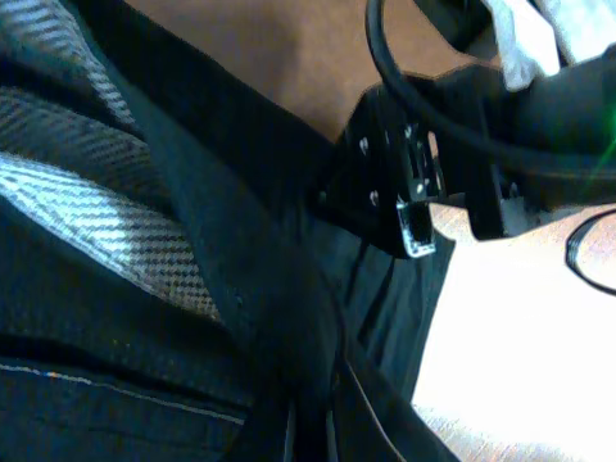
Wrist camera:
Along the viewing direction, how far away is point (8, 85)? 200 mm
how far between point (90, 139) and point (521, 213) 196 mm
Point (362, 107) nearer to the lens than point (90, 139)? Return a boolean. true
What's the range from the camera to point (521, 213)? 155 mm
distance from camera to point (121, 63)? 233 mm
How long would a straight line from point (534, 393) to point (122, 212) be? 306 mm
